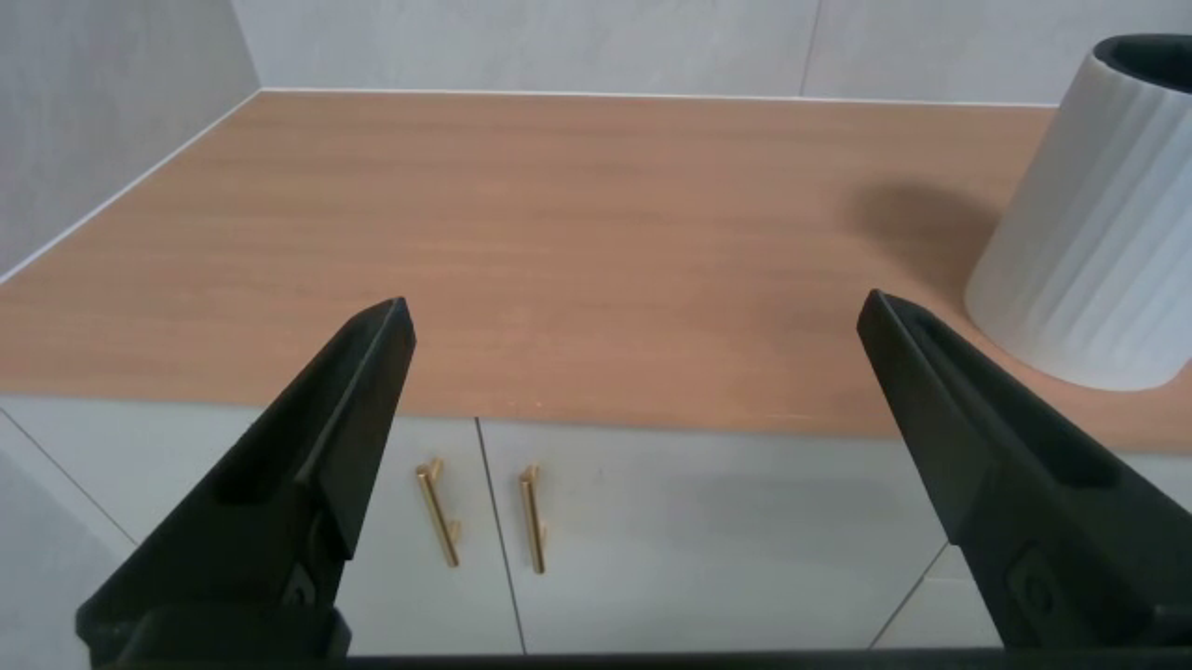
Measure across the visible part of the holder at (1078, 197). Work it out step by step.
Physical size ≈ 20.8 cm
Opposite edges: (1078, 73), (1078, 384)
Size in pixels = 384 − 73 = 311 px
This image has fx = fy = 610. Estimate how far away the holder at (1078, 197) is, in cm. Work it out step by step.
Distance = focal length × physical size / size in pixels = 610 × 20.8 / 311 = 40.8 cm
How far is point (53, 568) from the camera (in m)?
0.604
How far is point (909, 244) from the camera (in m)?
0.573
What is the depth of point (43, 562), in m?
0.593
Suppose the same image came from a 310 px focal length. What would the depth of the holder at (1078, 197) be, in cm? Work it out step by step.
Distance = focal length × physical size / size in pixels = 310 × 20.8 / 311 = 20.7 cm
